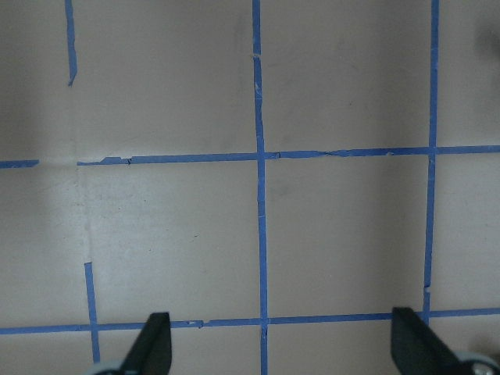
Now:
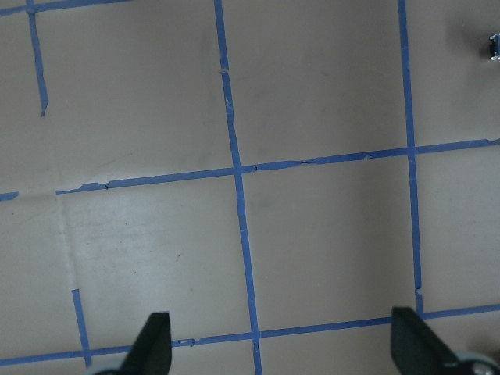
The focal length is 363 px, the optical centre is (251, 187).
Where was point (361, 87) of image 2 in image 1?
[389, 84]
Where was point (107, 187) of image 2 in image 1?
[129, 162]
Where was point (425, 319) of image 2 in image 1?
[431, 317]
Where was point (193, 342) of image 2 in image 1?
[201, 324]
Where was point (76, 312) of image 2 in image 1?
[86, 286]
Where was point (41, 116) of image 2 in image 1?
[69, 85]
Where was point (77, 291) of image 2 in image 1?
[90, 264]
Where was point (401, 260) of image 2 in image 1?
[413, 257]
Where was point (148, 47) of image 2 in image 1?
[182, 25]
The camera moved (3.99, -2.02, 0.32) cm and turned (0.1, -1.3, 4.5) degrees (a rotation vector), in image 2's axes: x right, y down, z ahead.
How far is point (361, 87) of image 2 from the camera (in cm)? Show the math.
In image 1: (389, 84)
Lens distortion: small
Corrected for the turn = (389, 84) rotated by (-0.1, 1.3, -4.5) degrees = (390, 73)
Parallax in x = 390 - 361 = 29 px
Pixels from centre = 390 - 251 = 139 px
Depth = (focal length * move right - pixels from centre * move ahead) / parallax = (363 * 3.99 - 139 * 0.32) / 29 = (1448.37 - 44.48) / 29 = 1403.89 / 29 = 48.4 cm
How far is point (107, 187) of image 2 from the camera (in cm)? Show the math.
In image 1: (129, 162)
Lens distortion: small
Corrected for the turn = (129, 162) rotated by (-0.1, 1.3, -4.5) degrees = (137, 172)
Parallax in x = 137 - 107 = 30 px
Pixels from centre = 137 - 251 = -114 px
Depth = (focal length * move right - pixels from centre * move ahead) / parallax = (363 * 3.99 - (-114) * 0.32) / 30 = (1448.37 - (-36.48)) / 30 = 1484.85 / 30 = 49.5 cm
